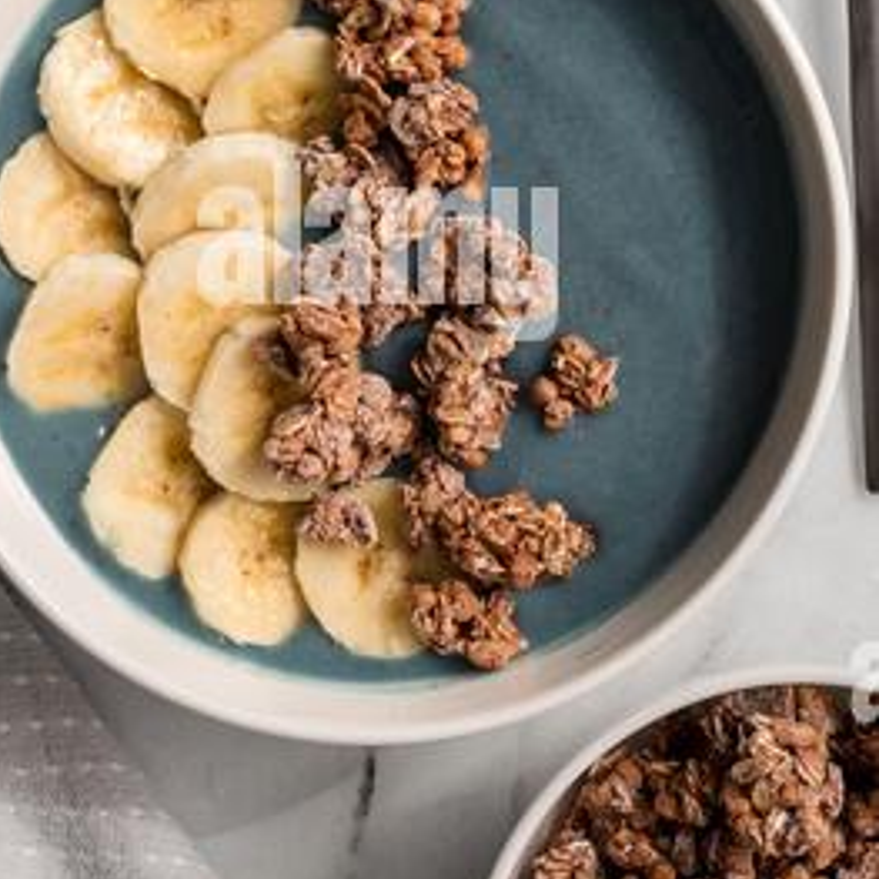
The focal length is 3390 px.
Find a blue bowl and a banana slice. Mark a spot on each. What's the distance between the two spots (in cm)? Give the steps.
Blue bowl: at (573, 128), depth ≈ 58.1 cm
Banana slice: at (188, 8), depth ≈ 58.4 cm
Offset across the image ≈ 6.9 cm
Depth offset = 58.4 − 58.1 = 0.3 cm
Total distance = √(offset across the image² + depth offset²) = √(6.9² + 0.3²) = 6.9 cm
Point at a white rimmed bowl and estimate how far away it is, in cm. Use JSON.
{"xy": [563, 797], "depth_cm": 58.4}
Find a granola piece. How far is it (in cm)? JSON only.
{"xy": [492, 529], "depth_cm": 57.4}
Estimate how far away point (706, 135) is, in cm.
58.0
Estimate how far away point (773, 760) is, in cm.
57.4
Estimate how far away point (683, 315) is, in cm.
58.1
